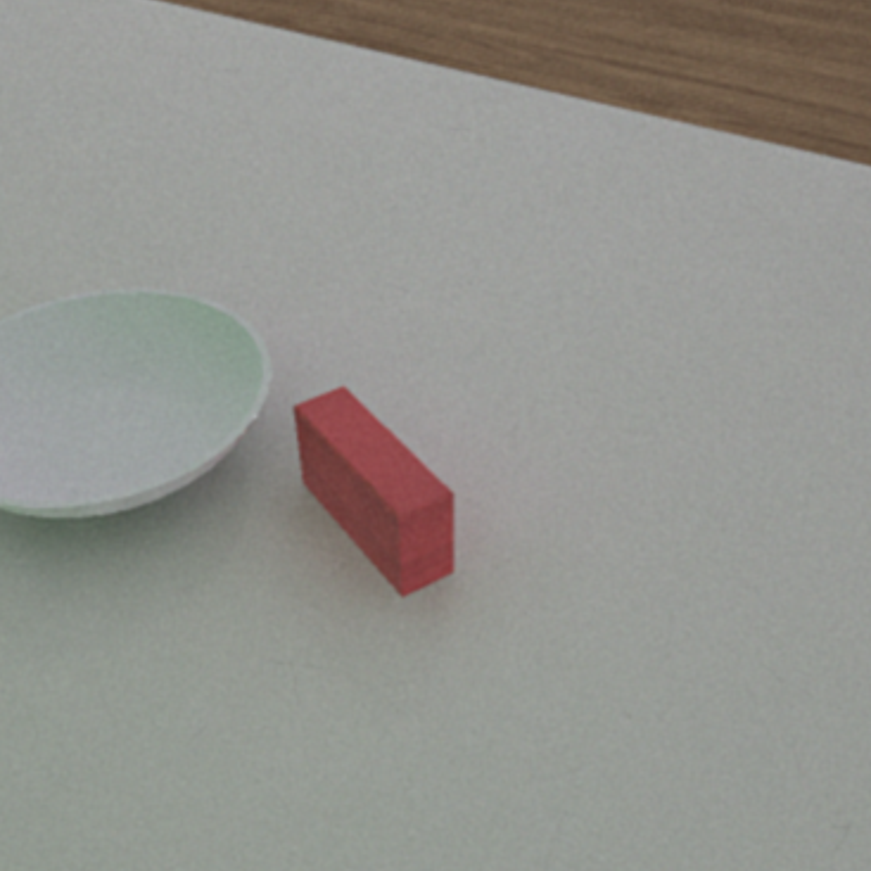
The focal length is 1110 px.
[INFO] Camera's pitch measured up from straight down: 51°
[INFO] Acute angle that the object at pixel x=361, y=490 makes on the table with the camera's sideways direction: 56°
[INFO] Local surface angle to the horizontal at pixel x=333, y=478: 90°
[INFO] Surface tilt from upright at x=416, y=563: 0°
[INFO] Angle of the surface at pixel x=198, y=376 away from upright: 57°
